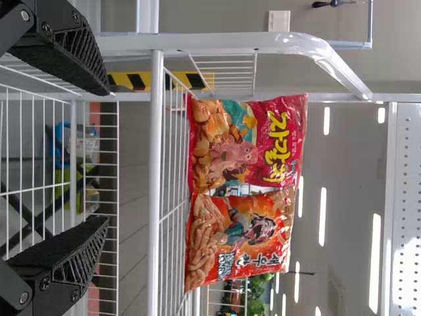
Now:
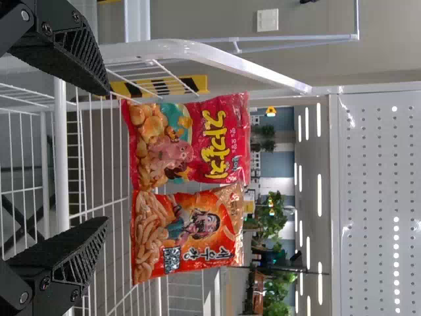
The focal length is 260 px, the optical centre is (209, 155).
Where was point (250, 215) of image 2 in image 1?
hidden
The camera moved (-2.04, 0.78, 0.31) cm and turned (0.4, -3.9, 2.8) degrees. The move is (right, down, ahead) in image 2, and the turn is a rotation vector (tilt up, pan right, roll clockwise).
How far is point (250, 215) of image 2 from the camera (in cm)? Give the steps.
In image 1: hidden, so can't triangulate
Estimated depth ≈ 794.1 cm
